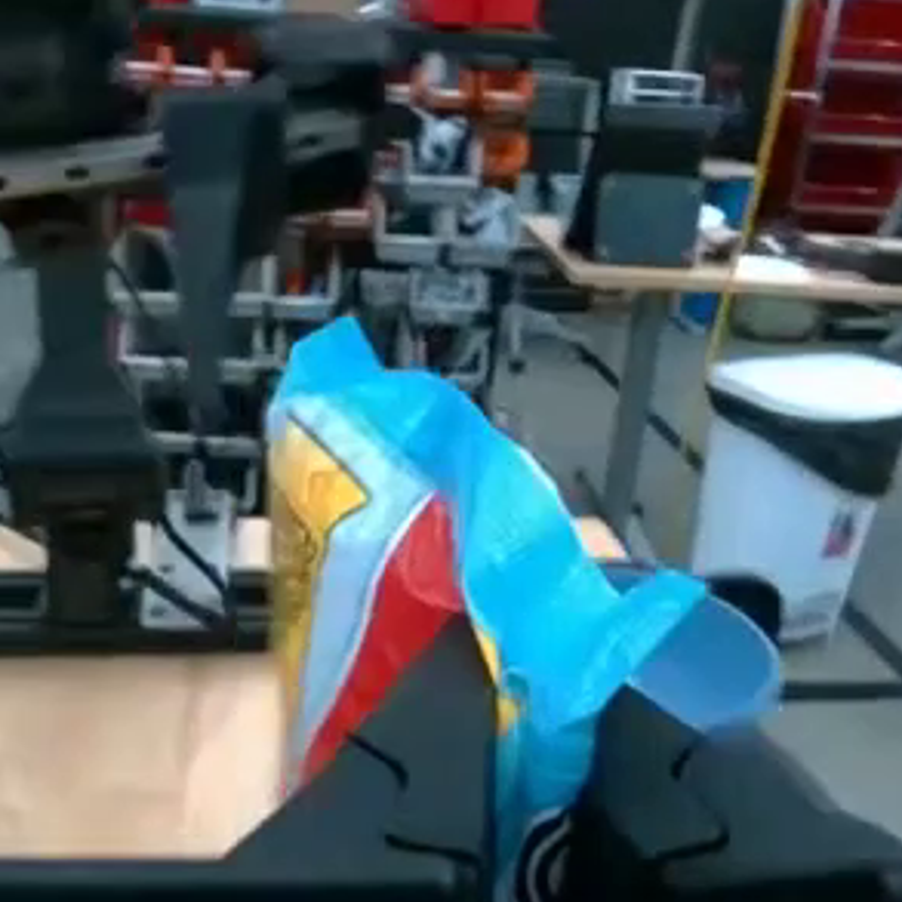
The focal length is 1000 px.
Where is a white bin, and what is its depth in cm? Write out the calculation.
Pixel: (811, 410)
Opposite edges: (707, 450), (873, 516)
Size in pixels = √((873 - 707)² + (516 - 450)²) = 179 px
Physical size ≈ 36.8 cm
Depth = focal length · physical size / size in pixels = 1000 · 36.8 / 179 = 205.6 cm
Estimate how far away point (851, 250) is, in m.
2.304
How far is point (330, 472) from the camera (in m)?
0.134
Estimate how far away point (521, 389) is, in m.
3.599
